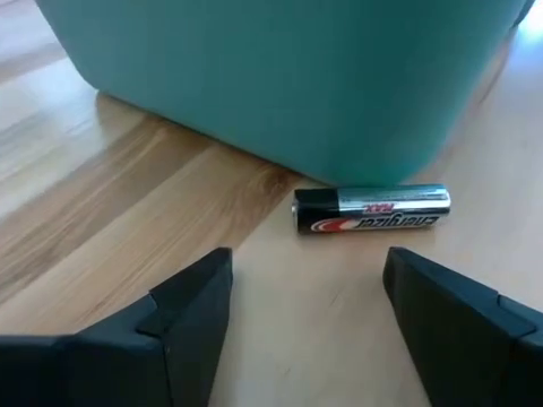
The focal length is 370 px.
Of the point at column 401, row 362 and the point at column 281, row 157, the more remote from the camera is the point at column 281, row 157.
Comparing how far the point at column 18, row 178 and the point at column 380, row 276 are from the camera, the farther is the point at column 18, row 178.
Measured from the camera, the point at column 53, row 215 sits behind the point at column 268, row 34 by 3 cm.
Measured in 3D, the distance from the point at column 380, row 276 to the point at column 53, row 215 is 12 cm.
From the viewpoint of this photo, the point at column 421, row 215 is 12 cm away.
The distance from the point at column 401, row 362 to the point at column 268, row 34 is 10 cm.
